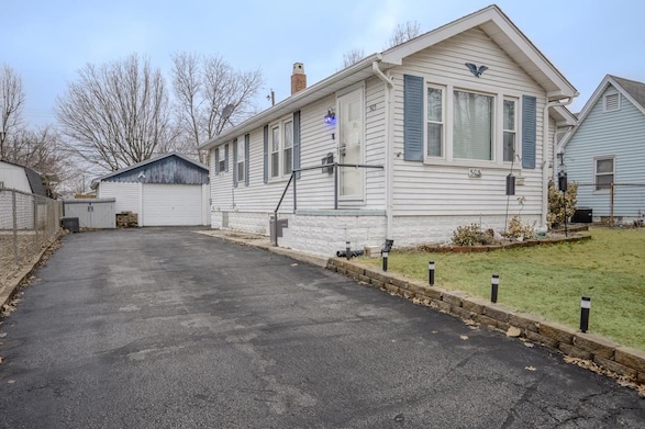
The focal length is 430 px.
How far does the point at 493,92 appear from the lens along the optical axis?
9.86 meters

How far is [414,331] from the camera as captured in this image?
14.3ft

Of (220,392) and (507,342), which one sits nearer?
(220,392)

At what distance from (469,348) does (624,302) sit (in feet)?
7.12

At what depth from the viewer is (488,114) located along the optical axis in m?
9.91

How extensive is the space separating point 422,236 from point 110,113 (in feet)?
99.4

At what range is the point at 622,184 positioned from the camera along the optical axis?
15.5 meters

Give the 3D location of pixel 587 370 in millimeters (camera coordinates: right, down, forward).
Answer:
(2090, 1232, 3393)

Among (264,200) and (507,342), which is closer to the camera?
(507,342)

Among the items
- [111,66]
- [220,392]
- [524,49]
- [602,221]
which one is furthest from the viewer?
[111,66]

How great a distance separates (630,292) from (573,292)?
0.64 metres

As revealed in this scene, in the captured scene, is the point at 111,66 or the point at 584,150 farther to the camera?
the point at 111,66

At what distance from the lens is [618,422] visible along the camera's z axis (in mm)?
2604

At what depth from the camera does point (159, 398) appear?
113 inches

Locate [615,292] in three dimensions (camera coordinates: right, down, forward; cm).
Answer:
(350, 93, 515)

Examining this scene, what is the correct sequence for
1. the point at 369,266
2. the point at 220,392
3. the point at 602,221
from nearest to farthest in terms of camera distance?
the point at 220,392, the point at 369,266, the point at 602,221

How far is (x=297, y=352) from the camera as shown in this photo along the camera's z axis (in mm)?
3766

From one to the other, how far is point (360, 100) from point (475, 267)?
441 centimetres

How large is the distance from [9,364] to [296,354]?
2.33 meters

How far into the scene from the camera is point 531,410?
9.01 ft

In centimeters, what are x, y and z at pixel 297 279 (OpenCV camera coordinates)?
(-41, 106, 702)

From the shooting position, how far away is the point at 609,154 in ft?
57.3

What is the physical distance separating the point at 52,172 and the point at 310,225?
32.7m
